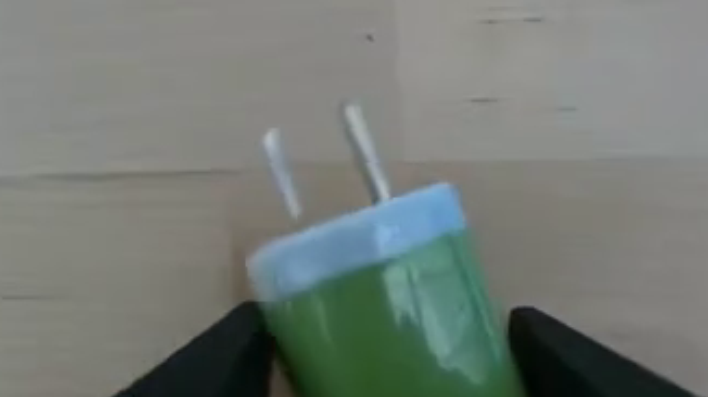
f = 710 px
<question>How far apart are the spot at pixel (x=659, y=16) and the green plug near (x=394, y=333) in real space, point to point, in centimeters? No need to be exact.</question>
<answer>Close to 8 centimeters.</answer>
<question>How far apart are the spot at pixel (x=40, y=40) and the spot at pixel (x=509, y=163) in real space, point to point, in centimeters? No need to be exact.</question>
<answer>Close to 8 centimeters.</answer>
<question>How far apart are the spot at pixel (x=685, y=209) and the spot at pixel (x=533, y=207) in real space, point to point, in centimeters? No need to be exact.</question>
<answer>Close to 3 centimeters.</answer>
<question>How far apart are the spot at pixel (x=14, y=306) and the spot at pixel (x=457, y=252) in real space, point to point, in centimeters? No need to be exact.</question>
<answer>Close to 7 centimeters.</answer>
<question>Report the depth value at the green plug near (x=394, y=333). [centimeters] No need to be exact.</question>
<answer>10 centimeters, roughly.</answer>
<question>Has the spot at pixel (x=659, y=16) got more than 26 centimeters of space between it and the camera? Return a boolean.</question>
<answer>false</answer>
